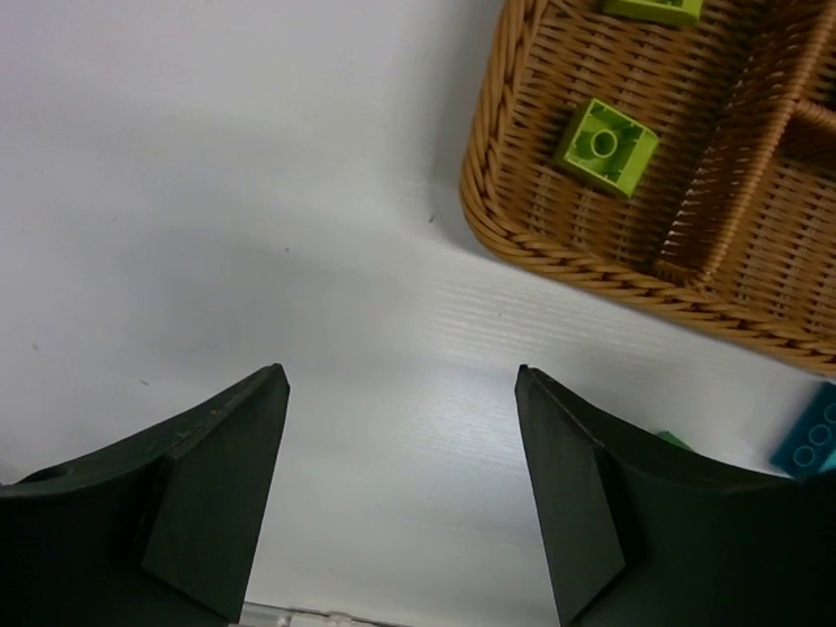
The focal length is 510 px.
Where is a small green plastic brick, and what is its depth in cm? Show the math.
Pixel: (605, 146)
Edges: (568, 128), (644, 168)
Size in the image = √((644 − 568)² + (168 − 128)²) = 86 px
Real size ≈ 4.4 cm
Depth = focal length × real size ÷ size in the image = 510 × 4.4 ÷ 86 = 26.1 cm
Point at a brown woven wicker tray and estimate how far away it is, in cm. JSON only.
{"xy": [721, 244], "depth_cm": 23.0}
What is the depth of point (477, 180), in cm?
21.8
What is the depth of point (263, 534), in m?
0.319
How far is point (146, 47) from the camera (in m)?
0.253
